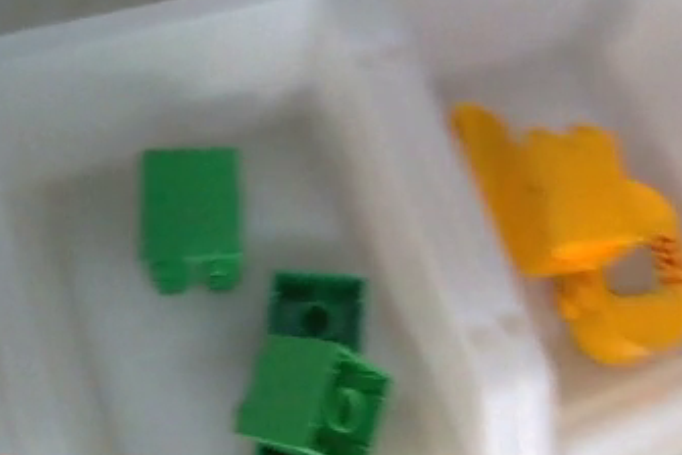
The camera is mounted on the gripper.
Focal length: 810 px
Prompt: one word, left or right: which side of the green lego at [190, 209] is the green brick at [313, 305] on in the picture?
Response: right

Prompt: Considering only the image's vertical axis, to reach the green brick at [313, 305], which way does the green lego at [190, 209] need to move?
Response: down

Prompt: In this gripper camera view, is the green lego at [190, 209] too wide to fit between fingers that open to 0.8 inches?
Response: Yes

